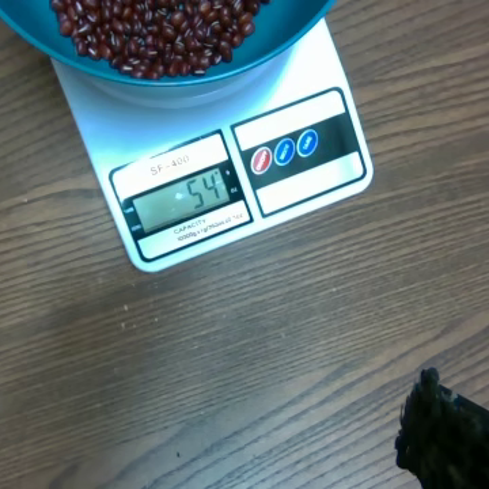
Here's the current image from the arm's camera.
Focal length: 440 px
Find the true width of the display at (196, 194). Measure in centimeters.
2.1 cm
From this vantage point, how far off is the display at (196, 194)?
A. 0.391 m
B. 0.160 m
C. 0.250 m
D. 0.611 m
C
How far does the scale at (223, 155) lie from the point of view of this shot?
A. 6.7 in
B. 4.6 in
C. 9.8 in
C
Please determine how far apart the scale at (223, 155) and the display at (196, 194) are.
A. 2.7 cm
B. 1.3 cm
A
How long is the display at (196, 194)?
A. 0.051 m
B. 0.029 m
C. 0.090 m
A
